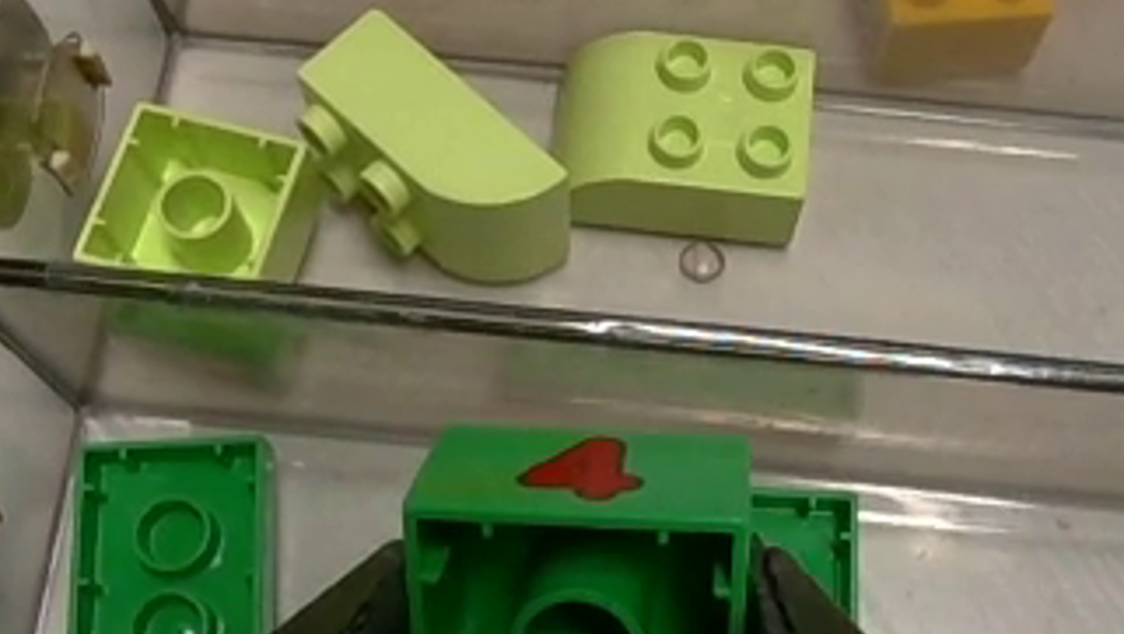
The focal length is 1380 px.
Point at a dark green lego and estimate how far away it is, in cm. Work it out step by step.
Pixel: (169, 513)
Opposite edges: (71, 591), (271, 591)
Apparent size = 271 - 71 = 200 px
Actual size ≈ 3.3 cm
Depth = focal length × actual size / apparent size = 1380 × 3.3 / 200 = 22.8 cm
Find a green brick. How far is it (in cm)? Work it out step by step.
Pixel: (684, 134)
Opposite edges: (558, 122), (805, 149)
Apparent size = √((805 - 558)² + (149 - 122)²) = 248 px
Actual size ≈ 4.7 cm
Depth = focal length × actual size / apparent size = 1380 × 4.7 / 248 = 26.2 cm
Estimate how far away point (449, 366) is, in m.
0.21
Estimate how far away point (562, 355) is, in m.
0.20
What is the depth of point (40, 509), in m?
0.23
